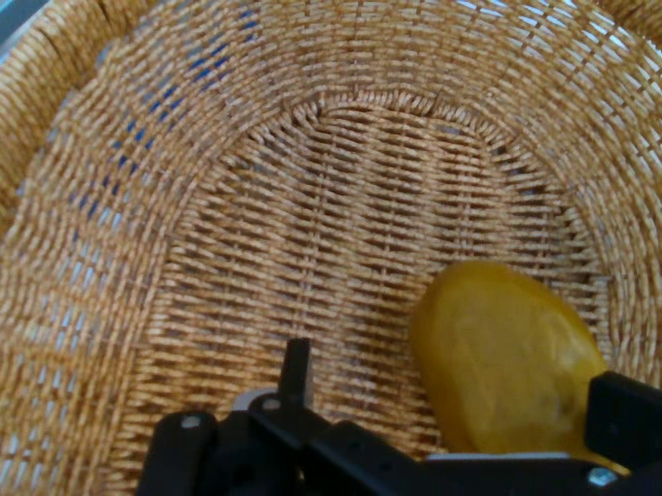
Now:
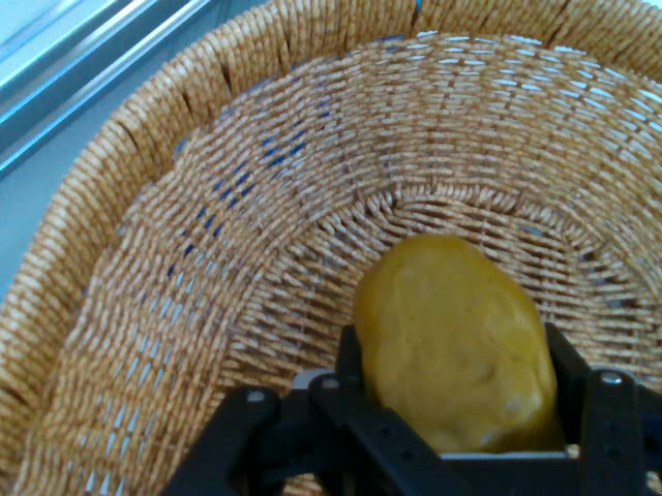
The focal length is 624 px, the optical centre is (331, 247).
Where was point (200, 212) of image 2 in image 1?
[130, 124]
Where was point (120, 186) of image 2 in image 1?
[44, 90]
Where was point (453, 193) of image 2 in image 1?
[374, 99]
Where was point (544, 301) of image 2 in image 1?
[460, 193]
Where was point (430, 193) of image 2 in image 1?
[352, 100]
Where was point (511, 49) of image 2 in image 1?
out of view
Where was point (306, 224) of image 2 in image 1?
[236, 135]
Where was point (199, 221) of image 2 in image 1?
[129, 133]
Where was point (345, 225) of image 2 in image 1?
[274, 134]
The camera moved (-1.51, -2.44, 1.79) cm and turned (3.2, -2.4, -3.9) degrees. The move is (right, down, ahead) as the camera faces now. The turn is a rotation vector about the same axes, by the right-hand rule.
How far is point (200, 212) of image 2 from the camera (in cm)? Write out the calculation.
In image 1: (130, 124)
Lens distortion: small
Corrected for the turn = (130, 124) rotated by (-3.2, 2.4, 3.9) degrees = (168, 149)
Parallax in y = 149 - 212 = -63 px
Pixels from centre = 149 - 247 = -98 px
Depth = (focal length * move down - pixels from centre * move ahead) / parallax = (624 * (-2.44) - (-98) * 1.79) / (-63) = (-1522.56 - (-175.42)) / (-63) = -1347.14 / (-63) = 21.4 cm
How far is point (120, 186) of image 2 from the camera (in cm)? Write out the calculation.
In image 1: (44, 90)
Lens distortion: small
Corrected for the turn = (44, 90) rotated by (-3.2, 2.4, 3.9) degrees = (88, 111)
Parallax in y = 111 - 186 = -75 px
Pixels from centre = 111 - 247 = -136 px
Depth = (focal length * move down - pixels from centre * move ahead) / parallax = (624 * (-2.44) - (-136) * 1.79) / (-75) = (-1522.56 - (-243.44)) / (-75) = -1279.12 / (-75) = 17.1 cm
